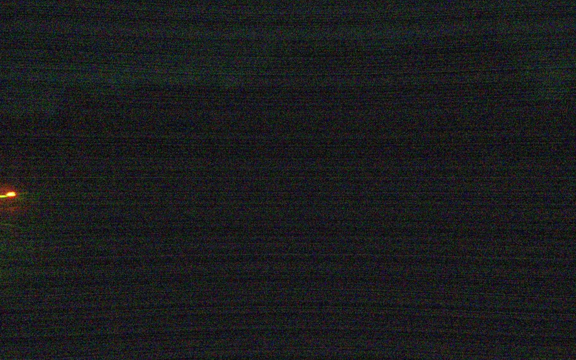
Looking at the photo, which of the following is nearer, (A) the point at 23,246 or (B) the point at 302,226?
(A) the point at 23,246

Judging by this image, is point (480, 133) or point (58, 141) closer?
point (480, 133)

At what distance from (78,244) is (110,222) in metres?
5.21

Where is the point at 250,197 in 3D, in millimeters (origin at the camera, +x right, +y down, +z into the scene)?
(-2375, 1109, 19877)

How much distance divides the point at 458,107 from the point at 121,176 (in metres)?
30.3

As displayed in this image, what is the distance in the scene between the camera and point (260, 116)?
2821cm

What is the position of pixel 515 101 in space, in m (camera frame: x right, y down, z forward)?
(12.79, -4.23, 17.58)

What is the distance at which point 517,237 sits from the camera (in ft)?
29.8

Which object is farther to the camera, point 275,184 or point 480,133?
point 275,184

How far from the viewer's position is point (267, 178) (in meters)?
21.3

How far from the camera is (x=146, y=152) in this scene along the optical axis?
29435 millimetres

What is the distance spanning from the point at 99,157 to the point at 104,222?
1165 inches

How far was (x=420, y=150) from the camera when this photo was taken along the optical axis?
1857cm

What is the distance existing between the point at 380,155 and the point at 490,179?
601 cm

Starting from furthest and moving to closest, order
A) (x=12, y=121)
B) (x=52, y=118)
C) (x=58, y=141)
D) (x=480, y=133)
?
(x=12, y=121) → (x=52, y=118) → (x=58, y=141) → (x=480, y=133)

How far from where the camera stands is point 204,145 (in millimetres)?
26757

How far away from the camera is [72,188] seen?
30.8 metres

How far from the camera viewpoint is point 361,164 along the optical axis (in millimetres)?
17061

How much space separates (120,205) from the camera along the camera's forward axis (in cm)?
2193

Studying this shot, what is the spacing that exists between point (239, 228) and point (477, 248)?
7.18 m

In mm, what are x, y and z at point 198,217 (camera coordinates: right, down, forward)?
(-4151, 1685, 14520)

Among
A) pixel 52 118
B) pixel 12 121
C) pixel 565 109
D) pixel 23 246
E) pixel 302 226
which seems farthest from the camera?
pixel 12 121

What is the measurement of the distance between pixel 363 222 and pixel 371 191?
4964 mm
